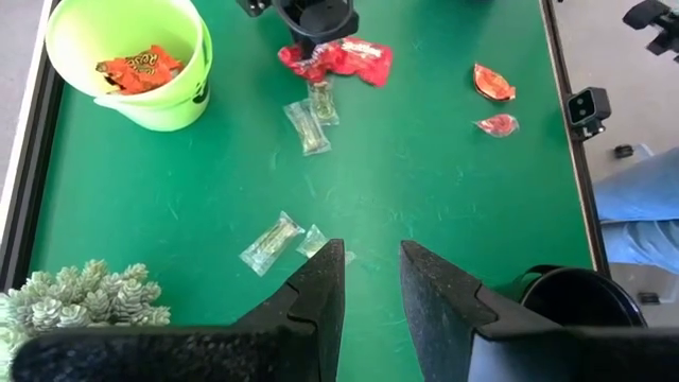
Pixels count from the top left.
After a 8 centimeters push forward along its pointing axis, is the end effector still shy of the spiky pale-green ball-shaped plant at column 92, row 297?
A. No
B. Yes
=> B
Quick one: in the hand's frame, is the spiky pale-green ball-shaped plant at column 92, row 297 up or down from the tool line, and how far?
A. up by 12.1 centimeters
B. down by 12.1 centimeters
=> B
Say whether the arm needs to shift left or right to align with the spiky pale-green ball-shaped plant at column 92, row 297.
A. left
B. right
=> A
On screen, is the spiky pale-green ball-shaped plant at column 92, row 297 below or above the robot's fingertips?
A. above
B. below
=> B
